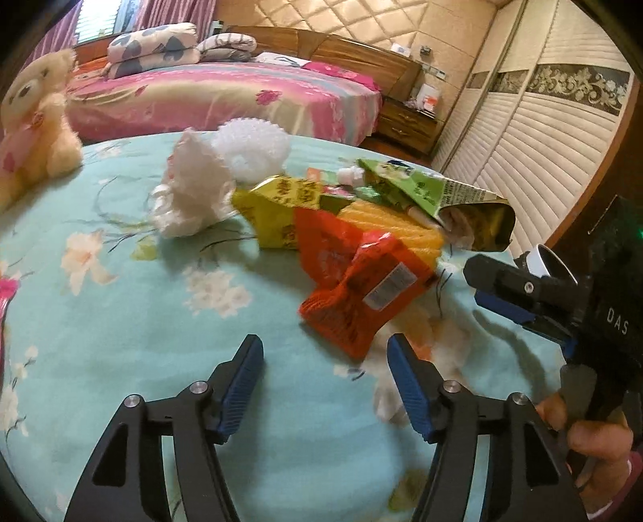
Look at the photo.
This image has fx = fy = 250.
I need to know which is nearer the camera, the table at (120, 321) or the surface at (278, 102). the table at (120, 321)
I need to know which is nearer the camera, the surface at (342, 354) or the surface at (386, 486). the surface at (386, 486)
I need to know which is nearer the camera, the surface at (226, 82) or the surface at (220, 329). the surface at (220, 329)
